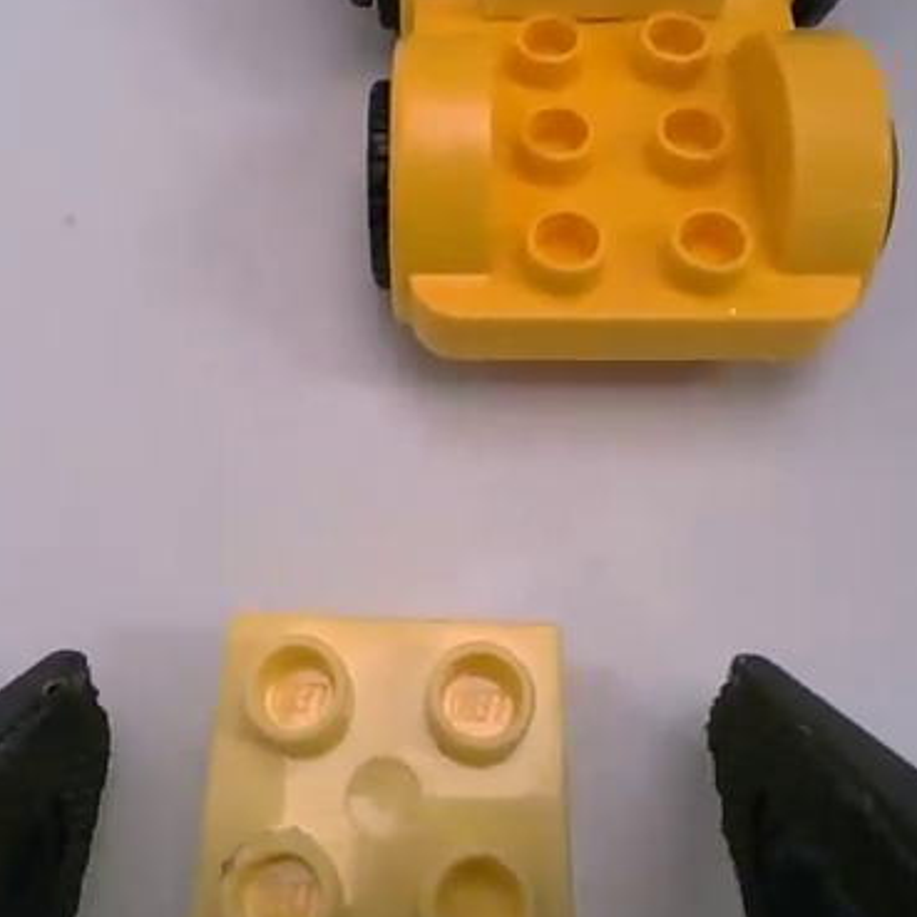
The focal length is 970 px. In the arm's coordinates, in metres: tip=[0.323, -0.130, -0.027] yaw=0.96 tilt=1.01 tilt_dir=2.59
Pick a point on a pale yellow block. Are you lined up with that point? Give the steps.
Pale yellow block: pixel (393, 796)
Where the gripper would land if it went straight down: (404, 709)
Error right in the picture ≈ 0.000 m
Error up in the picture ≈ -0.009 m
Picture right, in the arm's axes = (cos(yaw), sin(yaw)) = (cos(0.96), sin(0.96)) = (0.574, 0.819)
Picture up, in the arm's axes = (-sin(yaw), cos(yaw)) = (-0.819, 0.574)
Move = error right × picture right + error up × picture up = 0.000 × (0.574, 0.819) + (-0.009) × (-0.819, 0.574) = (0.007, -0.005) m
New position = tip + move = (0.323, -0.130) + (0.007, -0.005) = (0.330, -0.135) m
Distance to move = √(0.007² + (-0.005)²) = 0.009 m
Lined up (within 0.02 m)? 0.009 < 0.02, so yes
